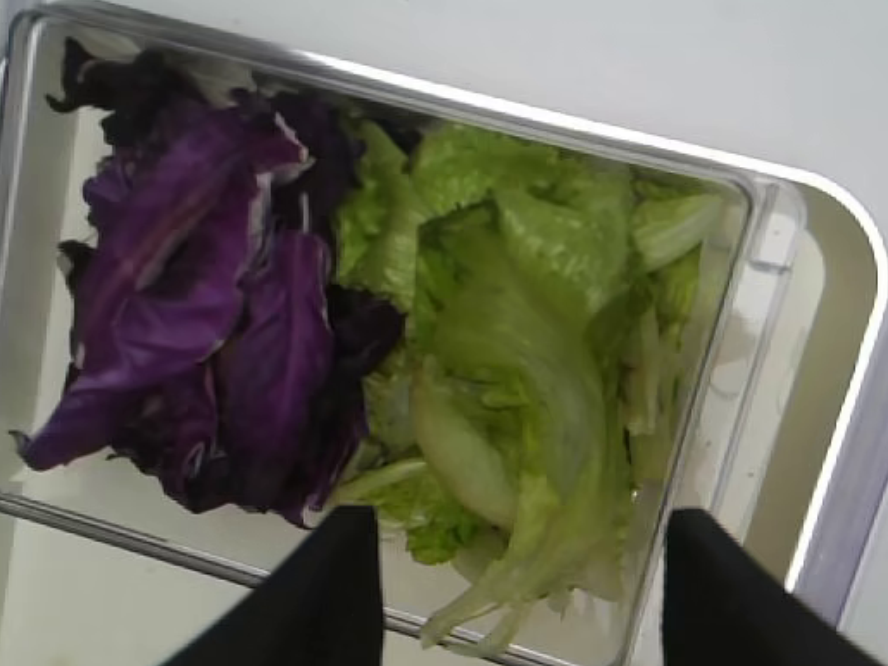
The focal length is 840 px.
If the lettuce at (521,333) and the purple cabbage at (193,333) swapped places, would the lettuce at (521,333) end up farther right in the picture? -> no
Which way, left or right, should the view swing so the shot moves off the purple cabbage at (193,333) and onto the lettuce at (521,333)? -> right
